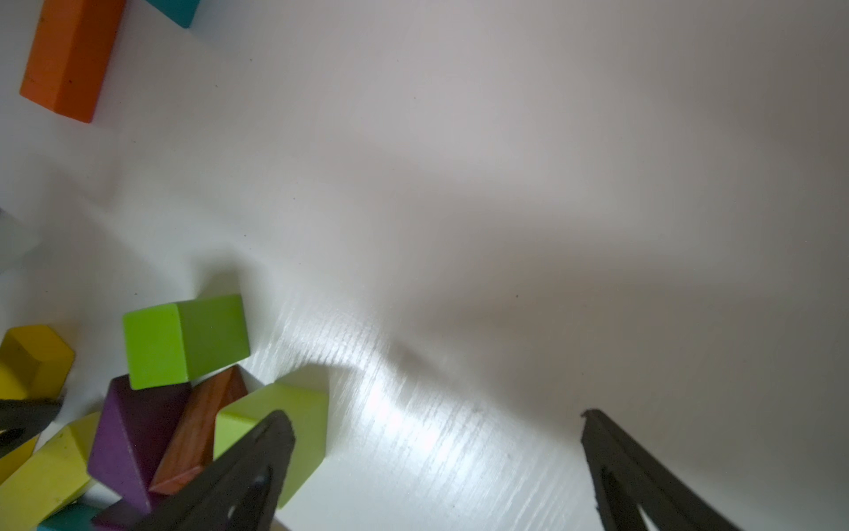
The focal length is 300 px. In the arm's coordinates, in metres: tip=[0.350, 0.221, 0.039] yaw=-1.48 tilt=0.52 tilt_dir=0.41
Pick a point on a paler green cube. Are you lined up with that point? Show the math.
Paler green cube: at (306, 433)
Going straight down, the gripper lands at: (442, 392)
Gap right in the image ~ -0.052 m
Gap up in the image ~ -0.013 m
Image right, in the arm's axes = (cos(yaw), sin(yaw)) = (cos(-1.48), sin(-1.48)) = (0.091, -0.996)
Image up, in the arm's axes = (-sin(yaw), cos(yaw)) = (0.996, 0.091)
Move = gap right * image right + gap up * image up = -0.052 * (0.091, -0.996) + (-0.013) * (0.996, 0.091) = (-0.018, 0.051) m
Target = tip + move = (0.350, 0.221) + (-0.018, 0.051) = (0.332, 0.272) m
Distance to move = sqrt((-0.018)**2 + 0.051**2) = 0.054 m
Lined up (within 0.02 m)? 0.054 >= 0.02, so no
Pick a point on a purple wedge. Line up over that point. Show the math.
Purple wedge: at (133, 441)
Going straight down, the gripper lands at: (442, 392)
Gap right in the image ~ -0.123 m
Gap up in the image ~ -0.019 m
Image right, in the arm's axes = (cos(yaw), sin(yaw)) = (cos(-1.48), sin(-1.48)) = (0.091, -0.996)
Image up, in the arm's axes = (-sin(yaw), cos(yaw)) = (0.996, 0.091)
Move = gap right * image right + gap up * image up = -0.123 * (0.091, -0.996) + (-0.019) * (0.996, 0.091) = (-0.030, 0.121) m
Target = tip + move = (0.350, 0.221) + (-0.030, 0.121) = (0.320, 0.342) m
Distance to move = sqrt((-0.030)**2 + 0.121**2) = 0.125 m
Lined up to begin with (within 0.02 m)? 0.125 >= 0.02, so no
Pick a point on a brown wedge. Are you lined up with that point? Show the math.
Brown wedge: at (202, 432)
Going straight down, the gripper lands at: (442, 392)
Gap right in the image ~ -0.098 m
Gap up in the image ~ -0.016 m
Image right, in the arm's axes = (cos(yaw), sin(yaw)) = (cos(-1.48), sin(-1.48)) = (0.091, -0.996)
Image up, in the arm's axes = (-sin(yaw), cos(yaw)) = (0.996, 0.091)
Move = gap right * image right + gap up * image up = -0.098 * (0.091, -0.996) + (-0.016) * (0.996, 0.091) = (-0.025, 0.096) m
Target = tip + move = (0.350, 0.221) + (-0.025, 0.096) = (0.325, 0.317) m
Distance to move = sqrt((-0.025)**2 + 0.096**2) = 0.099 m
Lined up (within 0.02 m)? 0.099 >= 0.02, so no
